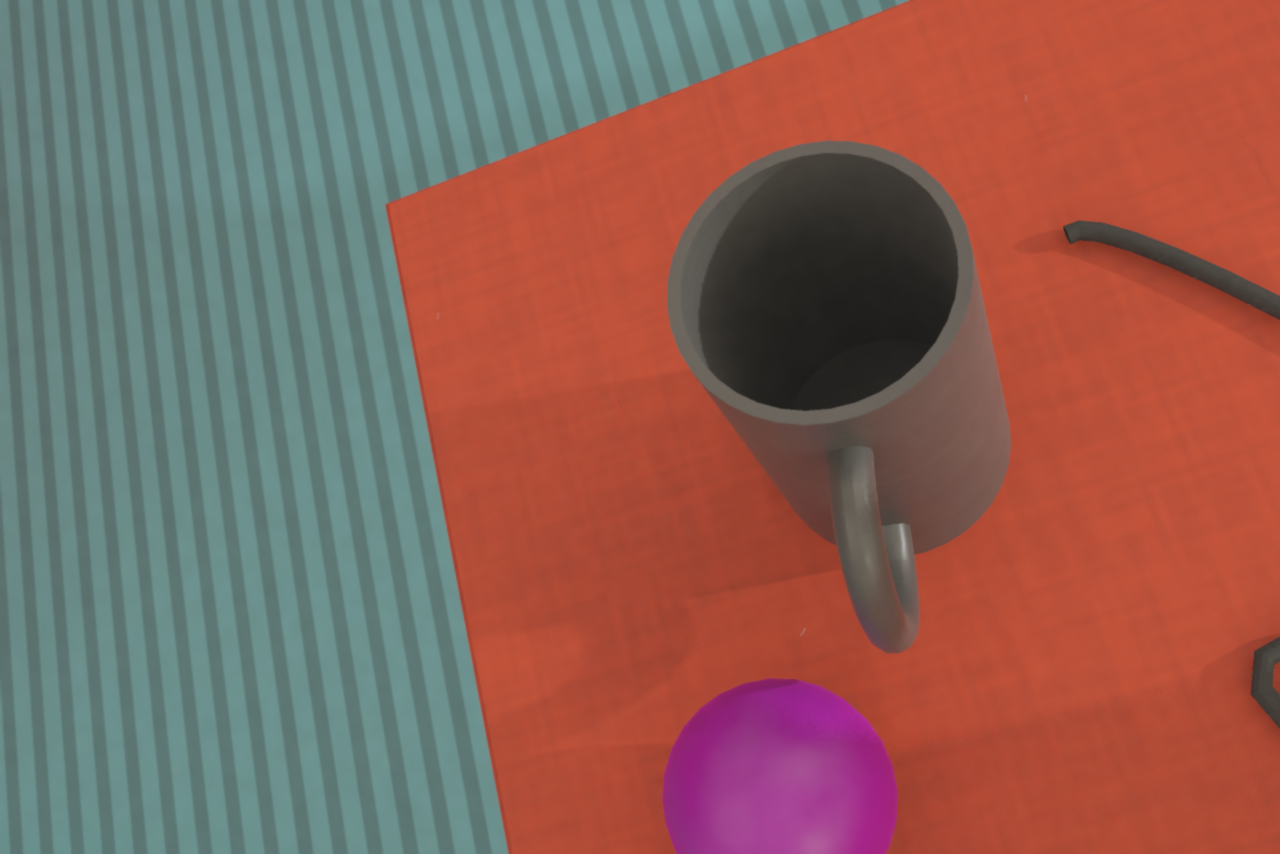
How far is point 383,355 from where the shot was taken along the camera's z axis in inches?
48.14

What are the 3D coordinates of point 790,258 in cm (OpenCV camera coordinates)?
(3.7, -4.1, 36.0)

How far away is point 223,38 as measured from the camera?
1392 millimetres

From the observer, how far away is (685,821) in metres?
0.342

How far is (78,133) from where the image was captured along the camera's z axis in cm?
140.8

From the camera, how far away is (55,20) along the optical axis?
4.816 feet

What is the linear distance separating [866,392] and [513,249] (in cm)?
12.6

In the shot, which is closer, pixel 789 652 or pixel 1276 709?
pixel 1276 709

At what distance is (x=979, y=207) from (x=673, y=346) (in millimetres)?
97

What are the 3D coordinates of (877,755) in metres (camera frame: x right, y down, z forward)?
(0.056, 0.077, 0.346)

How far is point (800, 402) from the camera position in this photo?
41.7 cm

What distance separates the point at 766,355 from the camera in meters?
0.385

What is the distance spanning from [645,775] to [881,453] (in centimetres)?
13.0

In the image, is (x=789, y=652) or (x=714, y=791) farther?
(x=789, y=652)

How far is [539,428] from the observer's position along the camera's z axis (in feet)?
1.455

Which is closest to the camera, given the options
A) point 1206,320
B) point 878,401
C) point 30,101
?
point 878,401

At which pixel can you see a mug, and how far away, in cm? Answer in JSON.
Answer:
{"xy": [837, 326], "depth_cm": 40.2}

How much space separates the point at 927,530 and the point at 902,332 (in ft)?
0.198
